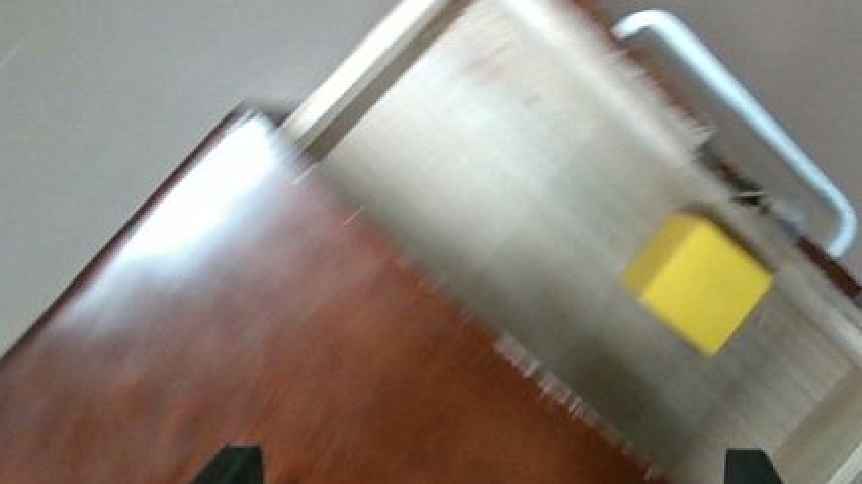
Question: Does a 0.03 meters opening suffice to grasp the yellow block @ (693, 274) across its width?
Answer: No.

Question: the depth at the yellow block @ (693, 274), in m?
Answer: 0.381 meters.

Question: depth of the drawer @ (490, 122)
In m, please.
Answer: 0.411 meters.

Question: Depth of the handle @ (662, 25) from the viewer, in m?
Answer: 0.399 meters.

